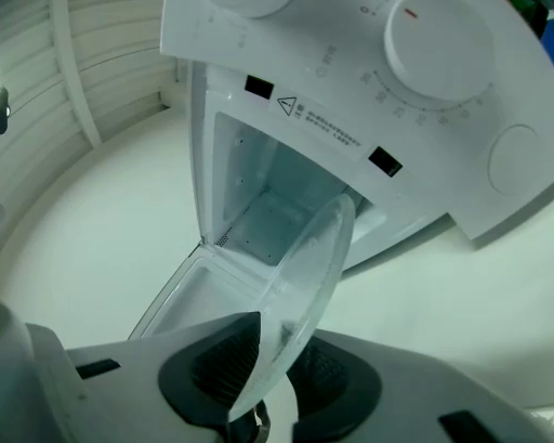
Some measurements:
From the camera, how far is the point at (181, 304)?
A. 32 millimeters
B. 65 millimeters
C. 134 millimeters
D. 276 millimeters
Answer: D. 276 millimeters
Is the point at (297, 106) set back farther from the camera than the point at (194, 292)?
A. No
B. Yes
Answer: A. No
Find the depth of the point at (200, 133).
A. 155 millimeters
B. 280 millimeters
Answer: A. 155 millimeters
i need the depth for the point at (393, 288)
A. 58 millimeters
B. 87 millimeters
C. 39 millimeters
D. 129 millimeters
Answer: D. 129 millimeters
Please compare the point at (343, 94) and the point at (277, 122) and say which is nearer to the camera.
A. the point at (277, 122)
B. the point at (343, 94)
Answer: B. the point at (343, 94)
